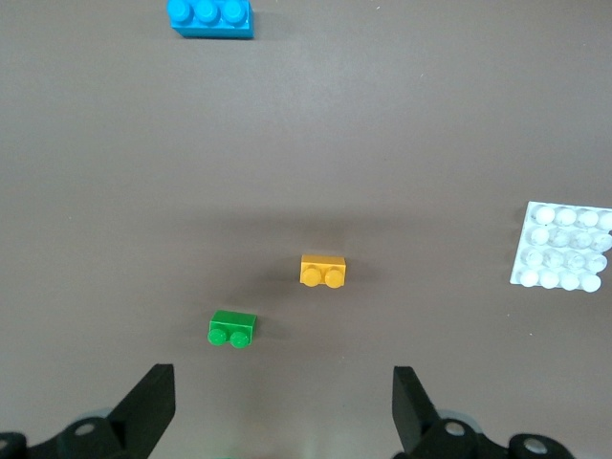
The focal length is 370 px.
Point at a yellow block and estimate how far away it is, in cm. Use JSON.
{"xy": [324, 272], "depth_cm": 51.9}
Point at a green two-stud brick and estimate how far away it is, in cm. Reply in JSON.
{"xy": [232, 328], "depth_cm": 53.7}
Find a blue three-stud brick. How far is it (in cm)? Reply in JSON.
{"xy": [210, 16], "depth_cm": 42.8}
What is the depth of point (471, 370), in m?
0.603
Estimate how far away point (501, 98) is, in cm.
49.9
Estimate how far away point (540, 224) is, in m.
0.532
